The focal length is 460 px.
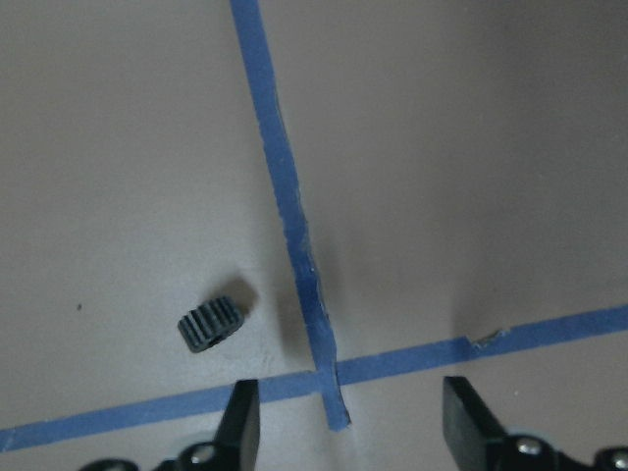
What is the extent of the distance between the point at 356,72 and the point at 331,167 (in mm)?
35

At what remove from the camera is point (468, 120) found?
16.6cm

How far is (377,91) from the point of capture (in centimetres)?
16.6

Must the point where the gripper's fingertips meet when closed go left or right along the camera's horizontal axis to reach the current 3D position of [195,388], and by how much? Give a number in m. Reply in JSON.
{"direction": "left", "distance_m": 0.060}

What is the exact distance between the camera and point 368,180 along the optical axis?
0.17m

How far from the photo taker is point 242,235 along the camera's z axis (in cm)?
17.6

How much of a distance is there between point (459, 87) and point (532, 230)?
0.193ft

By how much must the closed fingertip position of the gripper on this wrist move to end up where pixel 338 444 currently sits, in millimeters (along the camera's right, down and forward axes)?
(-3, 26, 24)

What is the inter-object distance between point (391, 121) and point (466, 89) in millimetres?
29

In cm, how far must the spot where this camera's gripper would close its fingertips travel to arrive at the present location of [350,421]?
2.8

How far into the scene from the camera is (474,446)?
0.12 metres

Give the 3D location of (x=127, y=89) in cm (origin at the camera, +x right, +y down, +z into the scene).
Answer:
(-7.1, -5.5, 17.2)

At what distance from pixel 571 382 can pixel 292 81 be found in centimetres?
15.5

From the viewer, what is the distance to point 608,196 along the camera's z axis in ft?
0.54

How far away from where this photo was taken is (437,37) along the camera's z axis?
163mm

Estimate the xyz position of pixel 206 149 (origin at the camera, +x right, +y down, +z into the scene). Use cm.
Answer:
(-4.1, -3.3, 17.3)

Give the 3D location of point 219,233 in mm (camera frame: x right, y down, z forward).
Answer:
(-37, -1, 176)

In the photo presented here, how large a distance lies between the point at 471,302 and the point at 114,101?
155 mm

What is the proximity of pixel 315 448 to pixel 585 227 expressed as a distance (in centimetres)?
13.5

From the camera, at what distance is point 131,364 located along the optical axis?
185mm

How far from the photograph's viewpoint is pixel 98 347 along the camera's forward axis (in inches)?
7.29

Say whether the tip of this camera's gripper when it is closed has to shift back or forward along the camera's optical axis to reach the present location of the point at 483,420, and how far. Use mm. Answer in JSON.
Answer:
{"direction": "back", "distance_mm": 36}
